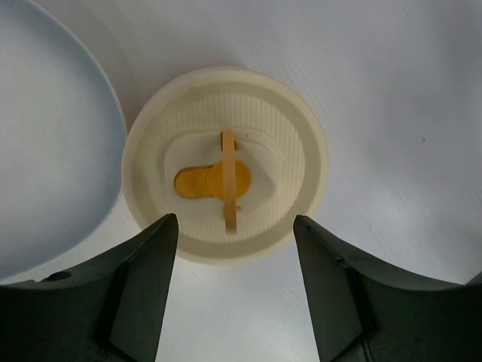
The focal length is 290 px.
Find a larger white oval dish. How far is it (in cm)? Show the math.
Pixel: (45, 151)
Edge pixels: (62, 26), (62, 253)
Size in pixels = 253 − 26 = 227 px
True size ≈ 13.6 cm
Depth = focal length × true size / size in pixels = 290 × 13.6 / 227 = 17.4 cm
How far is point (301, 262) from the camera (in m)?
0.137
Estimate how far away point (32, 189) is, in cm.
19.8
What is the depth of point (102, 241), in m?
0.226
